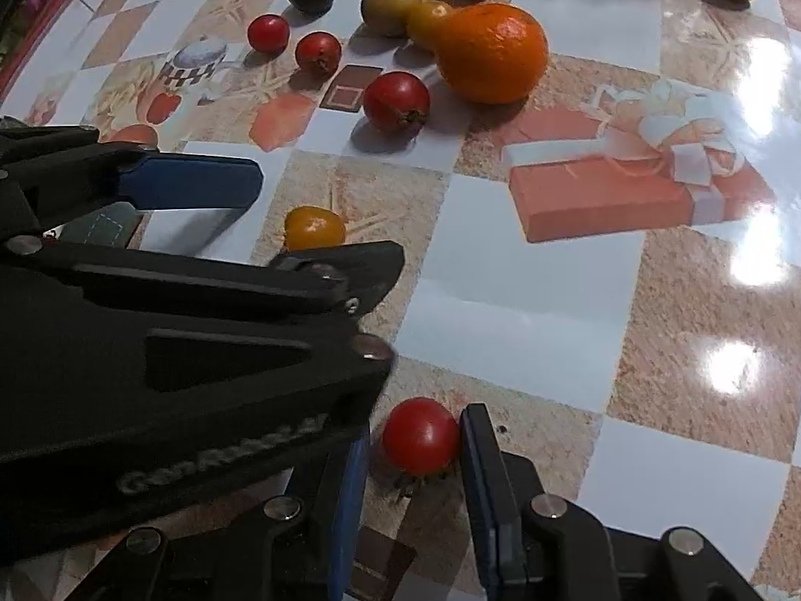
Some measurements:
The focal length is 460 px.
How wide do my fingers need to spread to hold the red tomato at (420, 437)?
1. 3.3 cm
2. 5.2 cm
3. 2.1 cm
3
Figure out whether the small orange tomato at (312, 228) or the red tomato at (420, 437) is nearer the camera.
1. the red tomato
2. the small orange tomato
1
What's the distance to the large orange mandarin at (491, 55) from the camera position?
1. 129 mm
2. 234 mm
1
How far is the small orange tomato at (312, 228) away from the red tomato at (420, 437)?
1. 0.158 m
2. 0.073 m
2
